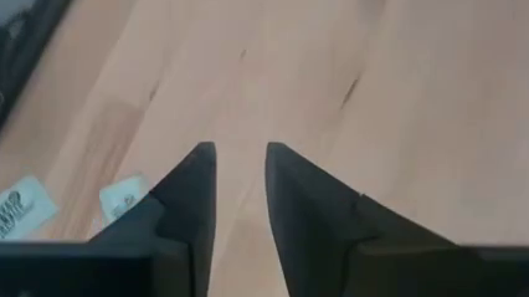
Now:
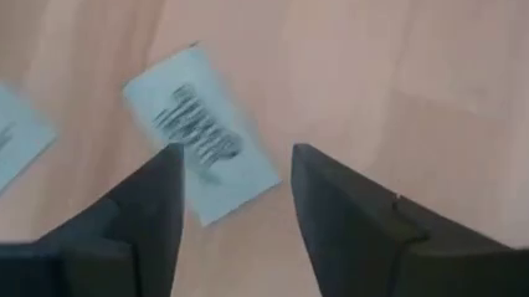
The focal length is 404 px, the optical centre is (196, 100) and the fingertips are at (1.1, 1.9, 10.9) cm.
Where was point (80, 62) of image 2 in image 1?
[78, 173]
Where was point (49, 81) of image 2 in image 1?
[60, 180]
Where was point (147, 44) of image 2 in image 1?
[115, 169]
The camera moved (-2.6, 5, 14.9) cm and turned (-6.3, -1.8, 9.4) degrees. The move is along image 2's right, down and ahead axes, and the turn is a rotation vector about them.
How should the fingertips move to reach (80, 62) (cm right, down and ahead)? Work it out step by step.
Same point in image 1: (78, 173)
Lens distortion: small
Without the rotation = (78, 173) rotated by (6.3, 1.8, -9.4) degrees = (103, 144)
Parallax in y = 144 - 62 = 82 px
Pixels from centre = 144 - 100 = 44 px
Depth = (focal length × move down - pixels from centre × move ahead) / parallax = (404 × 5 - 44 × 14.9) / 82 = (2020 - 655.6) / 82 = 1364.4 / 82 = 16.6 cm
Right of the camera = (x - centre x) × depth / focal length = (80 - 196) × 16.6 / 404 = -4.8 cm
Down from the camera = (y - centre y) × depth / focal length = (62 - 100) × 16.6 / 404 = -1.6 cm
Offset = (right, down, depth) - fingertips = (-4.8, -1.6, 16.6) - (1.1, 1.9, 10.9) = (-5.9, -3.5, 5.7) cm
Between the fingers? no
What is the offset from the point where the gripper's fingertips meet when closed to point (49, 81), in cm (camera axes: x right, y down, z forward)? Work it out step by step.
Same point in image 1: (60, 180)
Lens distortion: small
Without the rotation = (60, 180) rotated by (6.3, 1.8, -9.4) degrees = (87, 154)
Parallax in y = 154 - 81 = 73 px
Pixels from centre = 154 - 100 = 54 px
Depth = (focal length × move down - pixels from centre × move ahead) / parallax = (404 × 5 - 54 × 14.9) / 73 = (2020 - 804.6) / 73 = 1215.4 / 73 = 16.6 cm
Right of the camera = (x - centre x) × depth / focal length = (49 - 196) × 16.6 / 404 = -6.0 cm
Down from the camera = (y - centre y) × depth / focal length = (81 - 100) × 16.6 / 404 = -0.8 cm
Offset = (right, down, depth) - fingertips = (-6.0, -0.8, 16.6) - (1.1, 1.9, 10.9) = (-7.1, -2.7, 5.7) cm
Between the fingers? no
